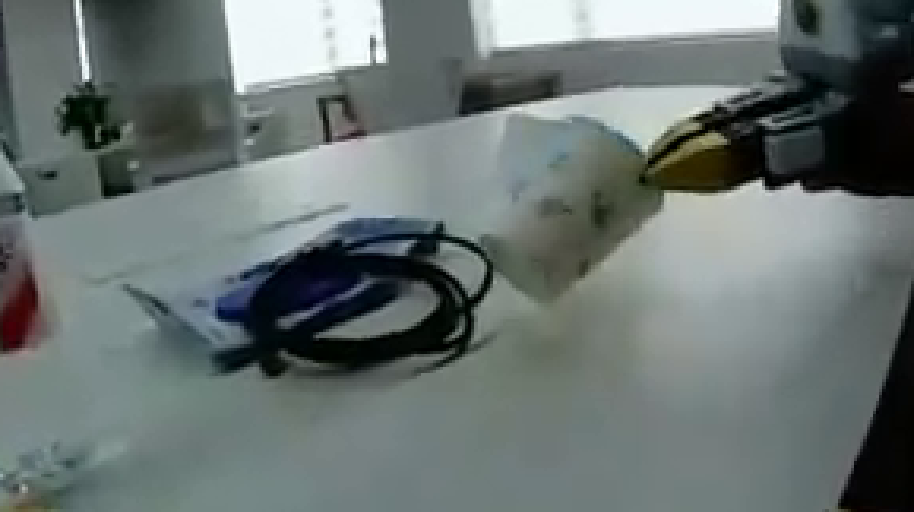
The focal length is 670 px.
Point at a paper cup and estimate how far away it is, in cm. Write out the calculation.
Location: (580, 200)
Edge pixels: (490, 258), (616, 133)
Size in the image = √((616 − 490)² + (258 − 133)²) = 177 px
True size ≈ 9.1 cm
Depth = focal length × true size / size in the image = 670 × 9.1 / 177 = 34.4 cm
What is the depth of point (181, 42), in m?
5.184
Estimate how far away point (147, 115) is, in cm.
270.0
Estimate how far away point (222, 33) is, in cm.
480.8
